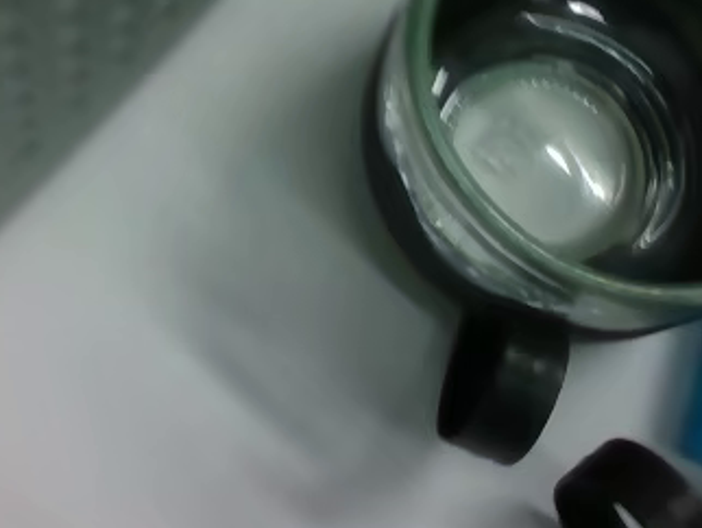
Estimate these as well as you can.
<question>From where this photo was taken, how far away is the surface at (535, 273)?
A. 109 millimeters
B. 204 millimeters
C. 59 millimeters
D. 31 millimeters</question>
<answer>B. 204 millimeters</answer>
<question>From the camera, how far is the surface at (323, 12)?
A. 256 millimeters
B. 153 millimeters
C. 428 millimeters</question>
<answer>A. 256 millimeters</answer>
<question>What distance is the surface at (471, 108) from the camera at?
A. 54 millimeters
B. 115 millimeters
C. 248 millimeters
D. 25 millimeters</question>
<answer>C. 248 millimeters</answer>
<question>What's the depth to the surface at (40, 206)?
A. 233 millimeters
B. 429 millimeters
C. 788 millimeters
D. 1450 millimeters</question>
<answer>A. 233 millimeters</answer>
